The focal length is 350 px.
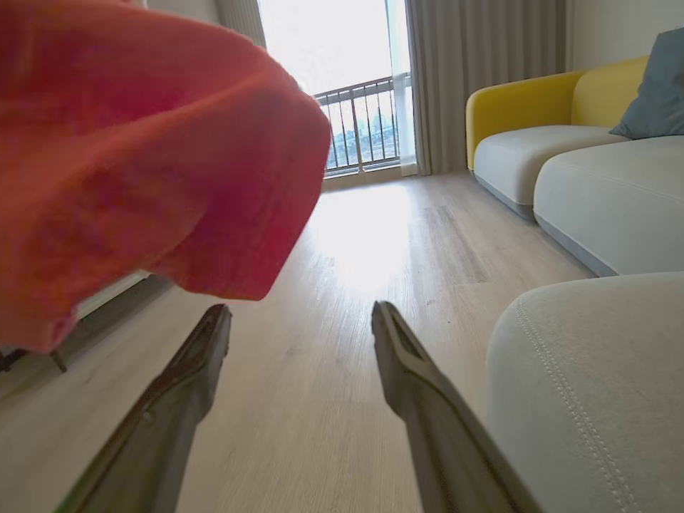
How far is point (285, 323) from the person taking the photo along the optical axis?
1.232 metres

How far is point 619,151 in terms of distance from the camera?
1243 millimetres

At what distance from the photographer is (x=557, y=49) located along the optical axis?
10.493 ft

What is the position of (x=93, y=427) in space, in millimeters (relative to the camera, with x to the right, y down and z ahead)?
(-664, 462, 865)

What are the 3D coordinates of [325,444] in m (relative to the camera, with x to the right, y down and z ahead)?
(-0.036, 0.393, 0.735)

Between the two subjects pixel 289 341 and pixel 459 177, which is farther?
pixel 459 177

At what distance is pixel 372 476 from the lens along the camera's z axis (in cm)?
65.9

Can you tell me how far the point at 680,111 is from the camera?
1.325m

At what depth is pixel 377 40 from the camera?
11.256 feet

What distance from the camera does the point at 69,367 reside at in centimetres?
117.1

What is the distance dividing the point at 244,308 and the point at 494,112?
2254mm

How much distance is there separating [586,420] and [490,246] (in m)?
1.367

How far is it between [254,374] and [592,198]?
1.120 m

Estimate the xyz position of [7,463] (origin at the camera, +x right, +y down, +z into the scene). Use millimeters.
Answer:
(-851, 532, 779)

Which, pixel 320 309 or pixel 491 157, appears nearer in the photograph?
pixel 320 309

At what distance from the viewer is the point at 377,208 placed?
102.57 inches

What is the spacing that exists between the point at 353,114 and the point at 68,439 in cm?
353.4

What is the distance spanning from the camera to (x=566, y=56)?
3.175 metres

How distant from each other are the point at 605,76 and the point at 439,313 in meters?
1.802

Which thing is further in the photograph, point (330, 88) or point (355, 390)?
point (330, 88)

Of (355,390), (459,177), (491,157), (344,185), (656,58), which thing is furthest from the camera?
(344,185)

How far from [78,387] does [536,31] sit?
13.230 feet

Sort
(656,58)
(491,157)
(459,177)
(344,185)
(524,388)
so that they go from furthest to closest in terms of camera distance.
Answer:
(344,185), (459,177), (491,157), (656,58), (524,388)
